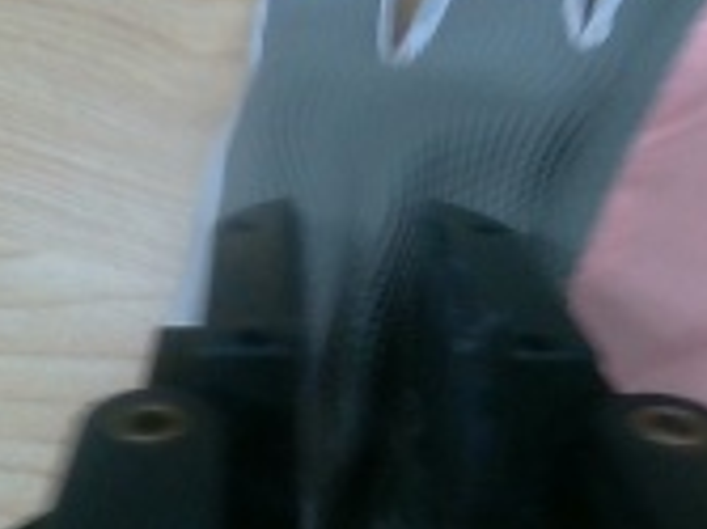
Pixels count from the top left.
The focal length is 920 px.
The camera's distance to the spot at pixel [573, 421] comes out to 0.078 meters.
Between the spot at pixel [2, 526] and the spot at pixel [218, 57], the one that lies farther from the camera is the spot at pixel [218, 57].
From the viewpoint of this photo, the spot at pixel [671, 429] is 0.074 meters away.
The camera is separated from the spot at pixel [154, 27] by 0.184 meters.
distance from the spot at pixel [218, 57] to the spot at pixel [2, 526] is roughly 0.095 meters
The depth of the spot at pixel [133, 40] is 0.183 meters.
